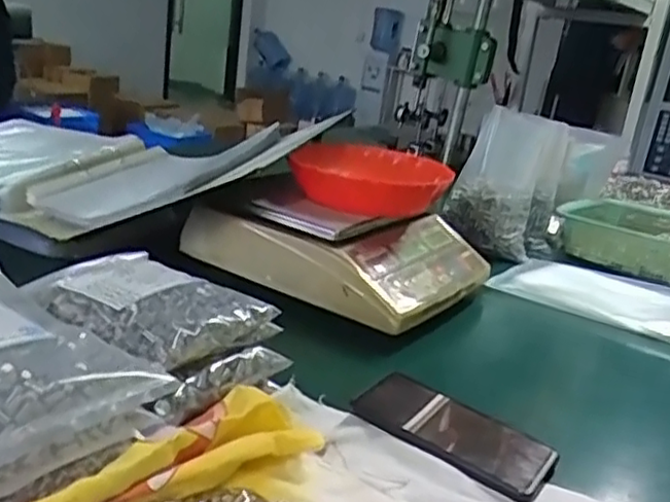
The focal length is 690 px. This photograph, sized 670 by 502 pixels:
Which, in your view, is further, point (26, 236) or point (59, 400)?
point (26, 236)

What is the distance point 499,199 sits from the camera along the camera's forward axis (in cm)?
107.0

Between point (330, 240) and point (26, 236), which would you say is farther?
point (26, 236)

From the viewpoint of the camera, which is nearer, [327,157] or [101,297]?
[101,297]

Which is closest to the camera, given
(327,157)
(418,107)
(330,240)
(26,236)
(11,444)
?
(11,444)

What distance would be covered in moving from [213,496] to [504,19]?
1549 millimetres

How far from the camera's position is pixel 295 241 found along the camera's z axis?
78.5 centimetres

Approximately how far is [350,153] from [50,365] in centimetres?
64.0

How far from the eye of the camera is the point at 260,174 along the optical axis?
0.886 metres

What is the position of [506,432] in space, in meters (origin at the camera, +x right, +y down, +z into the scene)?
(0.144, 0.152, 0.575)

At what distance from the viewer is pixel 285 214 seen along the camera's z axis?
2.599 feet

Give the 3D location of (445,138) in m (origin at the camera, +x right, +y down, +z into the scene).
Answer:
(0.309, -0.317, 1.930)

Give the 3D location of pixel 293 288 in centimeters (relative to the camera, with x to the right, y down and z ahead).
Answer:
(-4.8, 4.4, 80.5)

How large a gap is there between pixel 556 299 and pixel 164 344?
60.6cm

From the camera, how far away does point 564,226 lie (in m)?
1.158

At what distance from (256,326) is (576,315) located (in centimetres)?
49.8

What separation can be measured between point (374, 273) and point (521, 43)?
1.459m

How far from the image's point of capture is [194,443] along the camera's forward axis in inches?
18.45

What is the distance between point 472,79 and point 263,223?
3.336ft

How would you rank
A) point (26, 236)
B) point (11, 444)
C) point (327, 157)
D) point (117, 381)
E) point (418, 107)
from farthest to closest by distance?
point (418, 107), point (327, 157), point (26, 236), point (117, 381), point (11, 444)

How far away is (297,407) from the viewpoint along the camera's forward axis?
59.7 cm

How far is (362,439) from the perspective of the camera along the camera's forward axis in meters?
0.563

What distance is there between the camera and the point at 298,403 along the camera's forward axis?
23.51 inches
